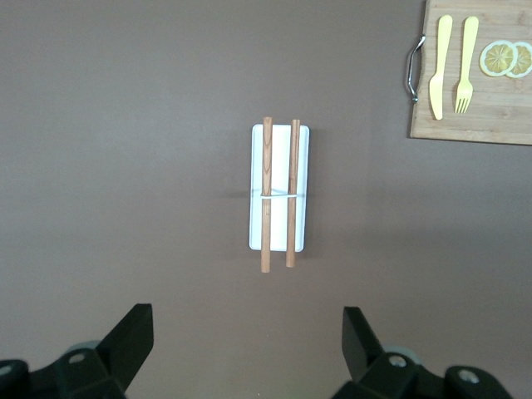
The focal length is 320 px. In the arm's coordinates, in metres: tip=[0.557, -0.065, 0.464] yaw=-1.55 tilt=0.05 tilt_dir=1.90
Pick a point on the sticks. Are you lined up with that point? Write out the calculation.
Sticks: at (266, 191)
Where the gripper would land: (274, 216)
Offset right in the picture: about -0.010 m
Offset up in the picture: about 0.044 m
Picture right, in the arm's axes = (cos(yaw), sin(yaw)) = (cos(-1.55), sin(-1.55)) = (0.021, -1.000)
Picture up, in the arm's axes = (-sin(yaw), cos(yaw)) = (1.000, 0.021)
Move = offset right * picture right + offset up * picture up = -0.010 * (0.021, -1.000) + 0.044 * (1.000, 0.021) = (0.044, 0.011) m
Target = tip + move = (0.557, -0.065) + (0.044, 0.011) = (0.601, -0.054) m
Distance to move = sqrt(0.044^2 + 0.011^2) = 0.045 m
Lined up (within 0.02 m)? 0.045 >= 0.02, so no
